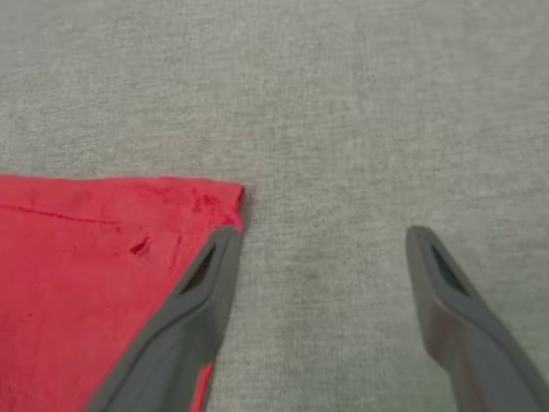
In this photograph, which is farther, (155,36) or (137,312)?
(155,36)

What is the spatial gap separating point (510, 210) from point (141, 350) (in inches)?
4.69

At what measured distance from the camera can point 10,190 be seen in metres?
0.183

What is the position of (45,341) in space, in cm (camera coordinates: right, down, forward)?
(-8.0, 4.7, 15.2)

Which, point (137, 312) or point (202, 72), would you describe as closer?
point (137, 312)

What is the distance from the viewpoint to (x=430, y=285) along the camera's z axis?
0.082 meters

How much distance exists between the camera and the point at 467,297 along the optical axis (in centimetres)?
7.7

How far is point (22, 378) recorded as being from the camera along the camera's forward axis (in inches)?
5.80

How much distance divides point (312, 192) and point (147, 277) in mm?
65

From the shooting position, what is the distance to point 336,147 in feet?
0.510

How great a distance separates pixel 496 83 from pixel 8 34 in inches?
9.71

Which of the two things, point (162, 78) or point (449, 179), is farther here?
point (162, 78)

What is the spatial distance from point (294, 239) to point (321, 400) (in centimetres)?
5.2

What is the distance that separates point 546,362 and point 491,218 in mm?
47

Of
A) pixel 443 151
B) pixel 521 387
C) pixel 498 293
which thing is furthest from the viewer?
pixel 443 151

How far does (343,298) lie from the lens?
13.4 centimetres

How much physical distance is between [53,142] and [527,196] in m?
0.191

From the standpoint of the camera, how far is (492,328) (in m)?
0.070

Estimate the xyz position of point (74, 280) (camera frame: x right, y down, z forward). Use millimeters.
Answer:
(-72, 27, 158)

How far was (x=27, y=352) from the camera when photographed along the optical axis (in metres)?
0.151

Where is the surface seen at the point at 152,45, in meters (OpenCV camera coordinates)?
(-0.056, -0.075, 0.202)

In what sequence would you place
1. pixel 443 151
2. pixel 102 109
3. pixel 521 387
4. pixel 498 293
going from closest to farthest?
pixel 521 387
pixel 498 293
pixel 443 151
pixel 102 109

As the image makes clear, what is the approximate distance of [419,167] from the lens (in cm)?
14.5
